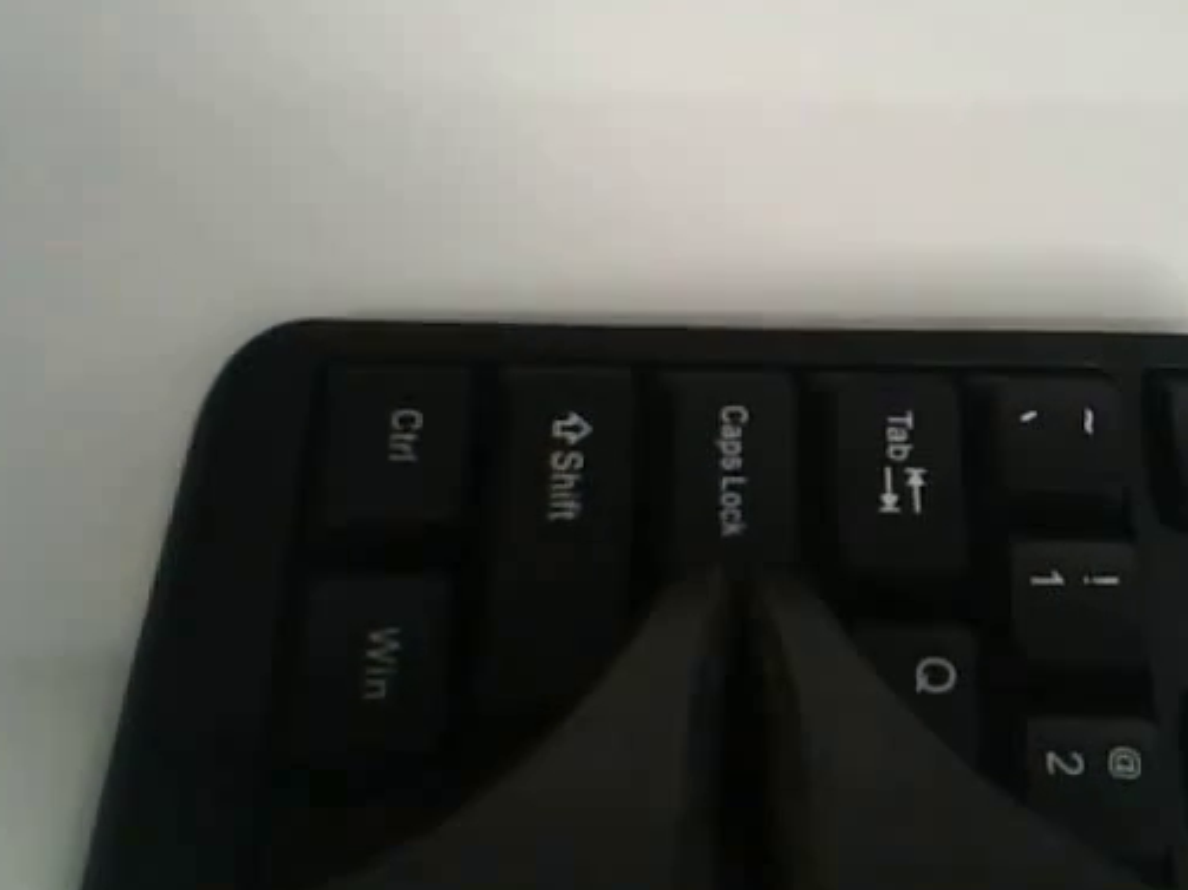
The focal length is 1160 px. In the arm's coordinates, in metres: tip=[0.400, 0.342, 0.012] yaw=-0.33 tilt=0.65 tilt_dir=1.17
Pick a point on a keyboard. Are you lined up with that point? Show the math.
Keyboard: at (1099, 553)
Spot straight below the gripper: (724, 711)
Offset right in the picture ≈ 0.040 m
Offset up in the picture ≈ 0.017 m
Picture right, in the arm's axes = (cos(yaw), sin(yaw)) = (cos(-0.33), sin(-0.33)) = (0.946, -0.324)
Picture up, in the arm's axes = (-sin(yaw), cos(yaw)) = (0.324, 0.946)
Move = offset right × picture right + offset up × picture up = 0.040 × (0.946, -0.324) + 0.017 × (0.324, 0.946) = (0.043, 0.003) m
Goal = tip + move = (0.400, 0.342) + (0.043, 0.003) = (0.443, 0.345) m
Distance to move = √(0.043² + 0.003²) = 0.043 m
Lined up (within 0.02 m)? 0.043 ≥ 0.02, so no
